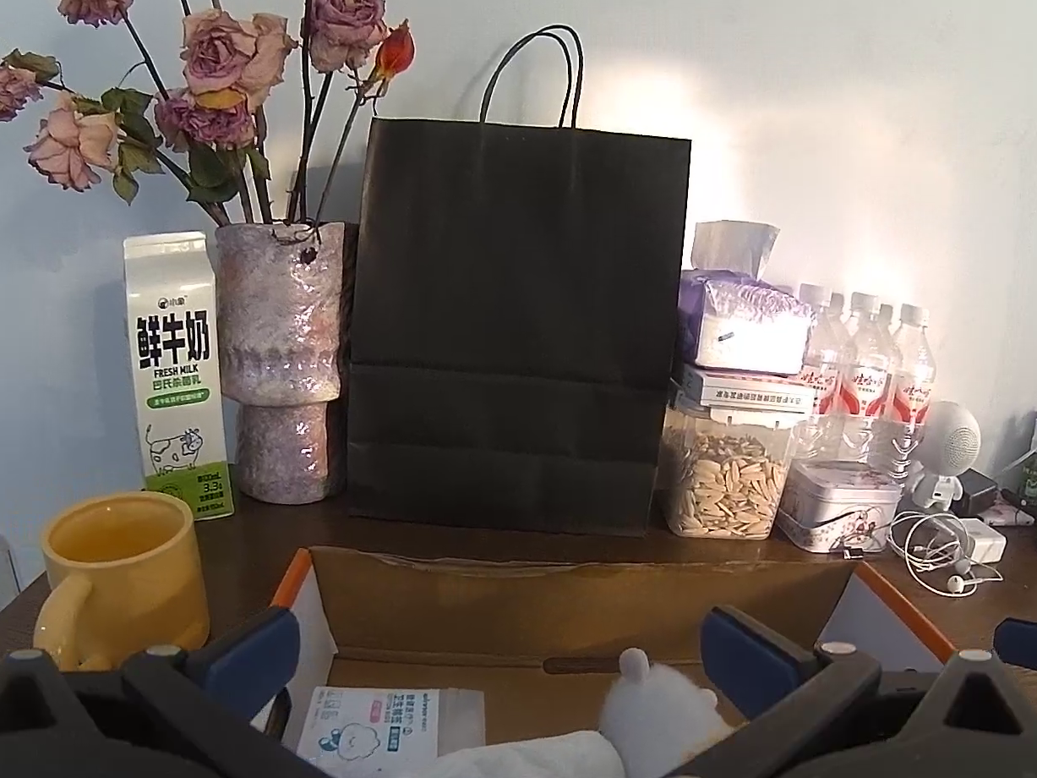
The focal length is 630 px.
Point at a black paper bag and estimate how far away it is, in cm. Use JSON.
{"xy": [516, 267], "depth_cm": 46.6}
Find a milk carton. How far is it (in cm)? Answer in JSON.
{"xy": [169, 275], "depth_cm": 41.6}
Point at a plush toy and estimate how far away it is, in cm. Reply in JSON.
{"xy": [657, 718], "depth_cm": 23.8}
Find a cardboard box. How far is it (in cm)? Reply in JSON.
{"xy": [536, 638], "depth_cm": 34.1}
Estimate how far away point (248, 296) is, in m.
0.46
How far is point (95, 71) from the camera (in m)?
0.49
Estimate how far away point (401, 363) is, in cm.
48.8
